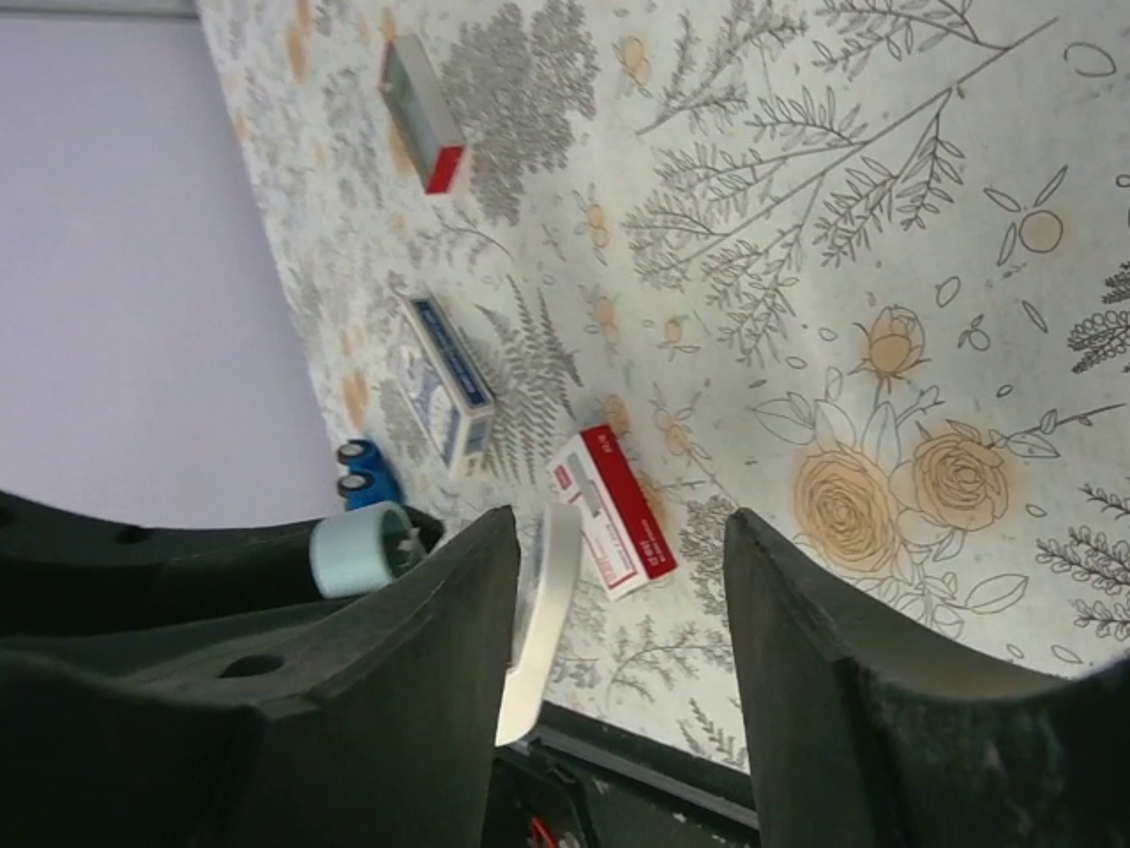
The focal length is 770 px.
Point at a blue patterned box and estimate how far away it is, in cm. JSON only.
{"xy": [442, 384], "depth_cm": 41.4}
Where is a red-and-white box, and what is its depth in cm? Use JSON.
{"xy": [629, 552], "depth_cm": 30.9}
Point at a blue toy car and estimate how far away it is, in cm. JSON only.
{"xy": [364, 477], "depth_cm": 57.6}
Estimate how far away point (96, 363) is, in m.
0.694
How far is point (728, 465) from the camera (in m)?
0.270
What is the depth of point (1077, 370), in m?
0.166
